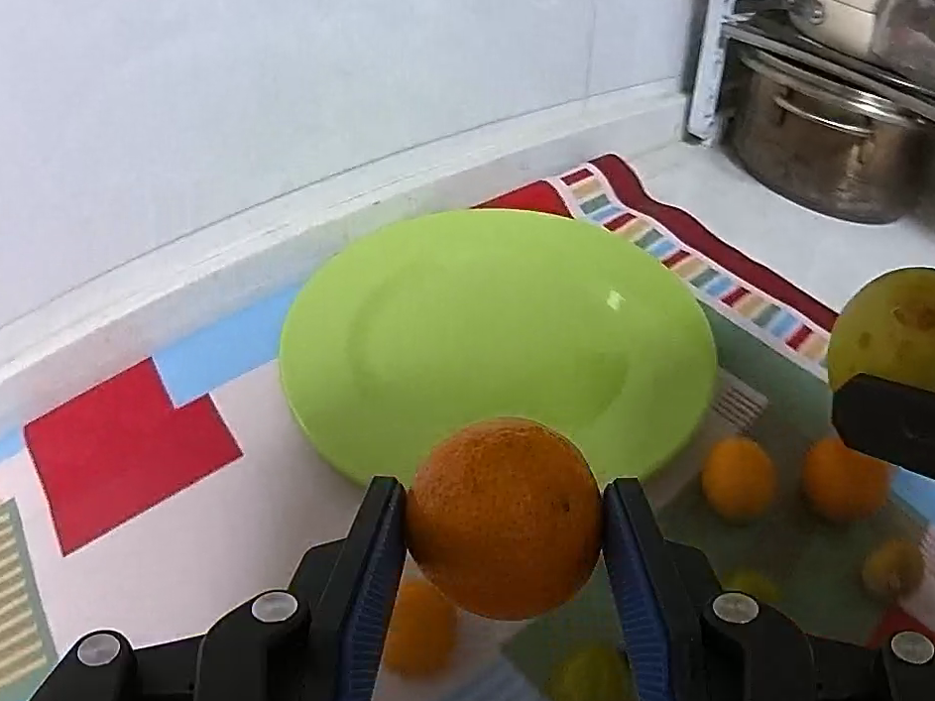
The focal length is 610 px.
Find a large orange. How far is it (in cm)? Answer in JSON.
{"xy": [502, 504], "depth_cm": 10.2}
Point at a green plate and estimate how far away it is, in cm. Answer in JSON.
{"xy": [447, 320], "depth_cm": 33.0}
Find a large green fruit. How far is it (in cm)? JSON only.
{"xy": [920, 329], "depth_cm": 12.0}
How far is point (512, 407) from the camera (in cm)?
28.6
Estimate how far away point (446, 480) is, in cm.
10.6
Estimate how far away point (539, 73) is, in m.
0.404
